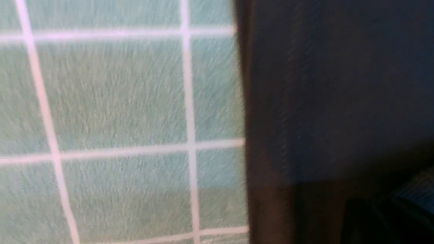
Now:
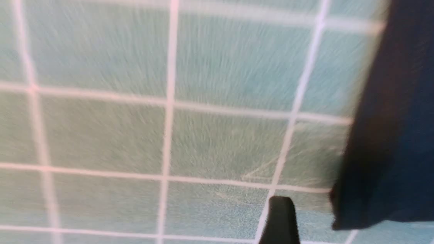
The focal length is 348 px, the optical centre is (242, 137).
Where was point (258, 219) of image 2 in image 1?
out of view
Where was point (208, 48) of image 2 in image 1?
[98, 192]
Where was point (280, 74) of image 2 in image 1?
[170, 200]
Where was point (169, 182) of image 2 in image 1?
out of view
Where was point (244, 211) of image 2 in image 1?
out of view
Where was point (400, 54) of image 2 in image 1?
[270, 162]
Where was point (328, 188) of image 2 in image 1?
out of view
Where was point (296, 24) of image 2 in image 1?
[170, 158]
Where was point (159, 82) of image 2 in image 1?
[62, 230]
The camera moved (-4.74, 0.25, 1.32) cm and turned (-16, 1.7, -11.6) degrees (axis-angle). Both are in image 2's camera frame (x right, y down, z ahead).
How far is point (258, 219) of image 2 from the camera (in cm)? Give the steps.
Same point in image 1: out of view, so can't triangulate
Depth: about 16.9 cm
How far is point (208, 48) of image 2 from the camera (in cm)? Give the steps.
Same point in image 1: (98, 192)
Lens distortion: small
Corrected for the turn = (98, 192) rotated by (16, -1.7, 11.6) degrees = (86, 63)
Disparity in x = 86 - 208 = -122 px
Pixels from centre = 86 - 242 = -156 px
Depth = (focal length * move right - pixels from centre * move ahead) / disparity = (348 * (-4.74) - (-156) * 1.32) / (-122) = (-1649.52 - (-205.92)) / (-122) = -1443.6 / (-122) = 11.8 cm
